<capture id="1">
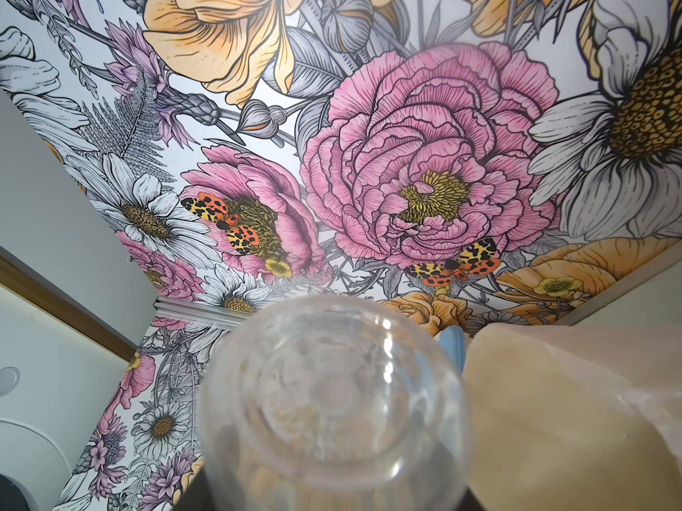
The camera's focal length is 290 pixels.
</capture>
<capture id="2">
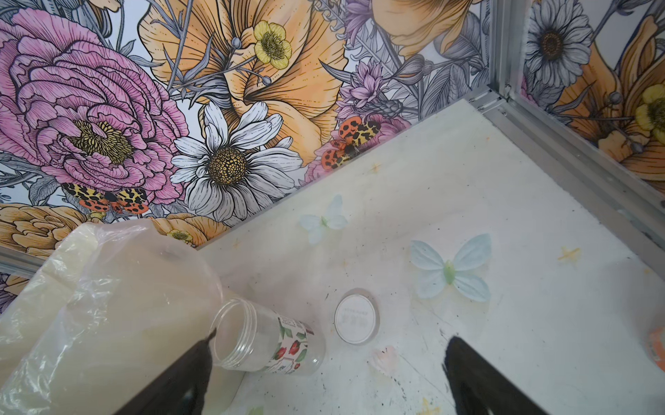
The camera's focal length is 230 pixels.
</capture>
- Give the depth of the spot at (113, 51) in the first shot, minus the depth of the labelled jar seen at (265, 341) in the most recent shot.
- 8 centimeters
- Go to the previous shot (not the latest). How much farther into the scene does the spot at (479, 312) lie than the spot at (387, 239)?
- approximately 11 centimeters
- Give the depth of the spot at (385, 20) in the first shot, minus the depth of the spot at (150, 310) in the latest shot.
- 4 centimeters
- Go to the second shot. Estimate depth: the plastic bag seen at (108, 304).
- approximately 21 centimeters
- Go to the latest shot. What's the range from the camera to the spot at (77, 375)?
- approximately 19 centimeters
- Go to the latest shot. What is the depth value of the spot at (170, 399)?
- approximately 7 centimeters
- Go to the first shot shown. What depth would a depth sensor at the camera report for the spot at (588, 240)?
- approximately 43 centimeters
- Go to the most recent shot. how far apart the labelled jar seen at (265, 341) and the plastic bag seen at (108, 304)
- approximately 15 centimeters
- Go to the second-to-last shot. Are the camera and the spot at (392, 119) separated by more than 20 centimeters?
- yes
